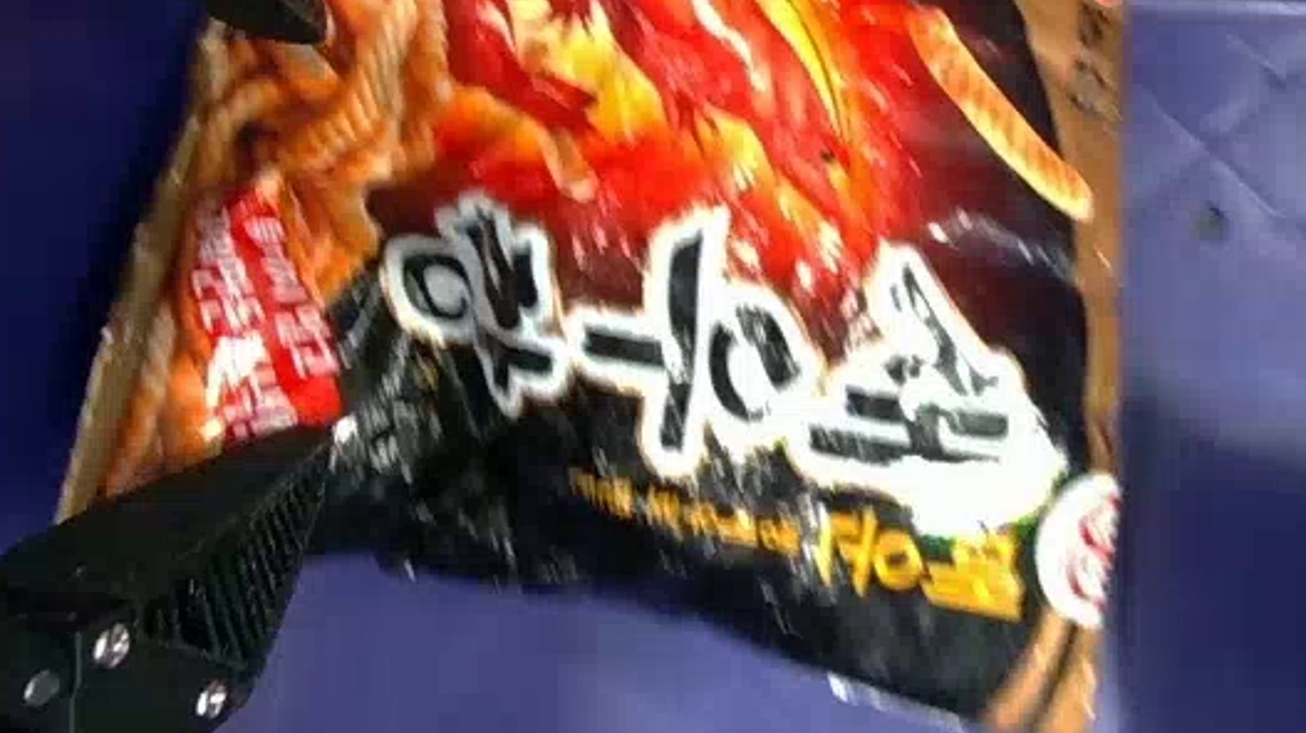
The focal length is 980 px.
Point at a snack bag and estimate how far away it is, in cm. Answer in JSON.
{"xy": [672, 248], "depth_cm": 18.2}
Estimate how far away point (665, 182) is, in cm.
18.3
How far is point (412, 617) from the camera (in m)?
0.214
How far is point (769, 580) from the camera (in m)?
0.181
